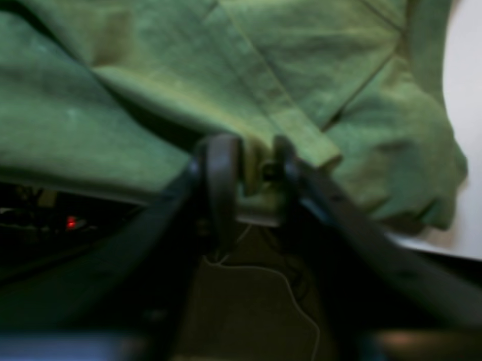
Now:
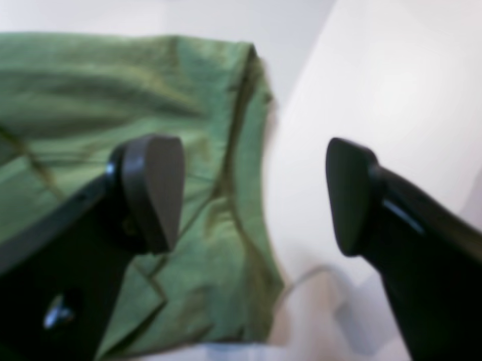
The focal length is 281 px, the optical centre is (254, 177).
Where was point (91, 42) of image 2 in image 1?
out of view
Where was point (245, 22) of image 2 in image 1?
out of view
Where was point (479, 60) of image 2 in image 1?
out of view
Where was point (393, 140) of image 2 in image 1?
out of view
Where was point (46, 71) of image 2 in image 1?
out of view
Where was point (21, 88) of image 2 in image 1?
out of view
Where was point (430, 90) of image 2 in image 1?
out of view
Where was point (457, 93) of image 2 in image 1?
out of view
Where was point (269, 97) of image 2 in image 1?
out of view
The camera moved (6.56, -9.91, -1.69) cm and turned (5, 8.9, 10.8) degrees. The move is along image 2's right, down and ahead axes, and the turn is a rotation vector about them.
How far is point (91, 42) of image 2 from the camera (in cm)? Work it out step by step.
Same point in image 1: out of view, so can't triangulate
Estimated depth ≈ 18.9 cm
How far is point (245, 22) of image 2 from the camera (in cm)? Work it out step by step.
Same point in image 1: out of view, so can't triangulate
Estimated depth ≈ 23.0 cm
